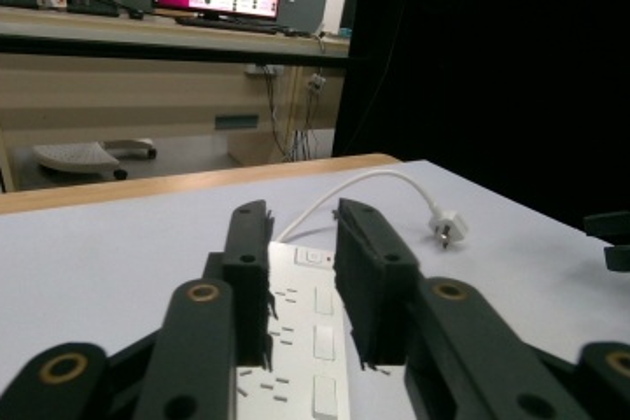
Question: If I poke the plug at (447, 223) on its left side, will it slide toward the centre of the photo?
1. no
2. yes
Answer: 1.

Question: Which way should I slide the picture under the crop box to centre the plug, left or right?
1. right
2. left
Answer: 2.

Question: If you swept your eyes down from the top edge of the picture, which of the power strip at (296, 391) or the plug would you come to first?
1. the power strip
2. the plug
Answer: 2.

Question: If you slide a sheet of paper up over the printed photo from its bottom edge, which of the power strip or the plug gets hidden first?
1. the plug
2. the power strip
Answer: 2.

